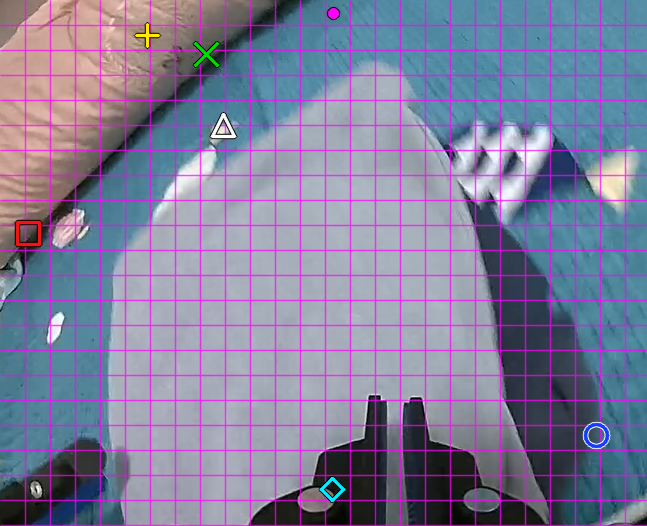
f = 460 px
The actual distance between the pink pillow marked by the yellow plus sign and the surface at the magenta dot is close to 230 mm.
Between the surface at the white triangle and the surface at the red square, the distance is 443 mm.
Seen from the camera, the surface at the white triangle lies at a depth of 447 mm.
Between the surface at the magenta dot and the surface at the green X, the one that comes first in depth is the surface at the magenta dot.
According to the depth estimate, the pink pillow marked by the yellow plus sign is 488 mm from the camera.
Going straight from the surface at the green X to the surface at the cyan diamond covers 590 mm.
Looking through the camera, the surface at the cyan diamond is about 82 mm away.
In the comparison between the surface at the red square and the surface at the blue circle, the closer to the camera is the surface at the blue circle.
